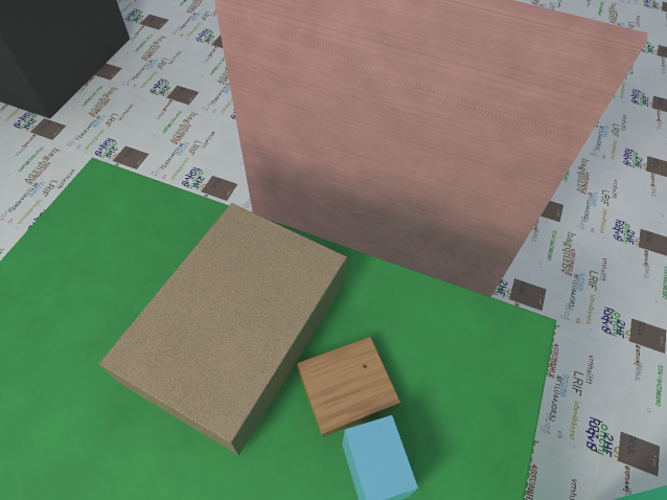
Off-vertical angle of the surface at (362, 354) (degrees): 90°
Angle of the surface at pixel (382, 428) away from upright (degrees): 90°
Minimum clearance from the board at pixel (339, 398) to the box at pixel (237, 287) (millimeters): 5 millimetres
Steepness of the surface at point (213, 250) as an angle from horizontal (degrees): 0°
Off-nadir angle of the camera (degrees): 33°
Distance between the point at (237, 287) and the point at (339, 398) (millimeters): 147 millimetres
